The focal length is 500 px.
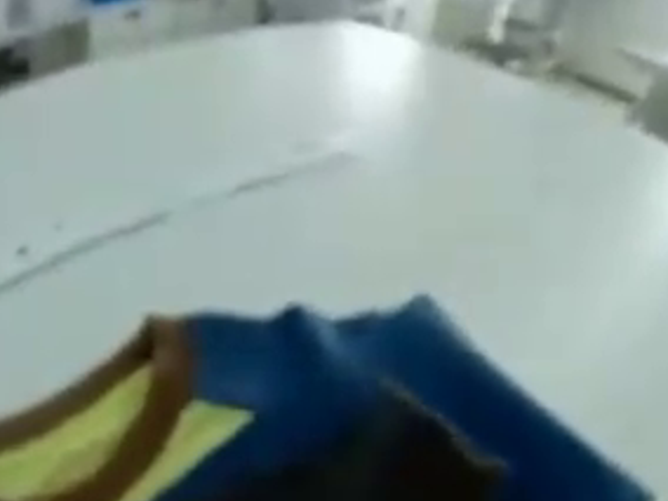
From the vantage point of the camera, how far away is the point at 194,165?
38.7cm

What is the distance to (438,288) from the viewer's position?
266mm

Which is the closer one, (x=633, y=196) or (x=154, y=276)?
(x=154, y=276)

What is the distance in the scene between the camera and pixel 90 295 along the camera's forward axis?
257mm

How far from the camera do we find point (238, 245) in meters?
0.29

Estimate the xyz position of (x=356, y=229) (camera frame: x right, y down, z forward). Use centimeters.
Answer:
(1.4, -1.3, 31.3)

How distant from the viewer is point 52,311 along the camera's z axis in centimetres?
24.6

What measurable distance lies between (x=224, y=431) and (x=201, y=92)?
0.46 meters

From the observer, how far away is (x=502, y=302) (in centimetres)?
25.8

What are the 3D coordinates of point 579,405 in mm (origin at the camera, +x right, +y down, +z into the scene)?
(110, 68, 198)

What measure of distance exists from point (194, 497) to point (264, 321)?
92 mm

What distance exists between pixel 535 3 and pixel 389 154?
3.70 metres

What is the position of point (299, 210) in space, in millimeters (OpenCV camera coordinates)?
(-23, -27, 330)

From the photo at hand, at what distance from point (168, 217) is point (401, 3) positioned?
2526mm

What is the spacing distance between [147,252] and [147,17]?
2019 mm

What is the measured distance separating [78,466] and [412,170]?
1.021ft

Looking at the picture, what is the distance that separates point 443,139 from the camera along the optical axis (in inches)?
17.69

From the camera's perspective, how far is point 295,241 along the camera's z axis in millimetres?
300

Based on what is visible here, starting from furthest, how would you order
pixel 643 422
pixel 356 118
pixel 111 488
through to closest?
pixel 356 118
pixel 643 422
pixel 111 488

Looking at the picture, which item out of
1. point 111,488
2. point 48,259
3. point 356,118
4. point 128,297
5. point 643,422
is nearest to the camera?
point 111,488

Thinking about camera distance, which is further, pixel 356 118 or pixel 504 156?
pixel 356 118

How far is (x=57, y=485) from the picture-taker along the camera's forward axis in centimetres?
15.8

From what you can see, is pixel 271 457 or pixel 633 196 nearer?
pixel 271 457
